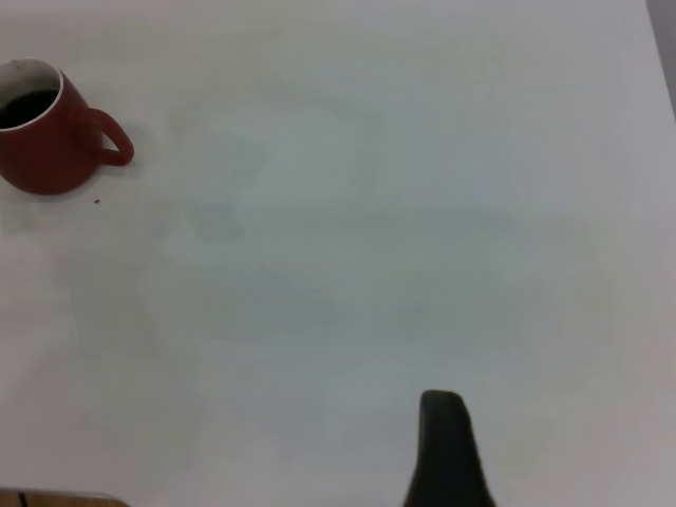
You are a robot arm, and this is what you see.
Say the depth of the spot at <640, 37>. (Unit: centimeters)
Roughly 67.3cm
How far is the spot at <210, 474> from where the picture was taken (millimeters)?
Roughly 470mm
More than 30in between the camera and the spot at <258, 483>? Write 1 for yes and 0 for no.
0
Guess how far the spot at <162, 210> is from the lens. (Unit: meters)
Roughly 0.578m
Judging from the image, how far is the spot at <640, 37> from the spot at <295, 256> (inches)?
Roughly 17.2in
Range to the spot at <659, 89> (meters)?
Roughly 0.639m
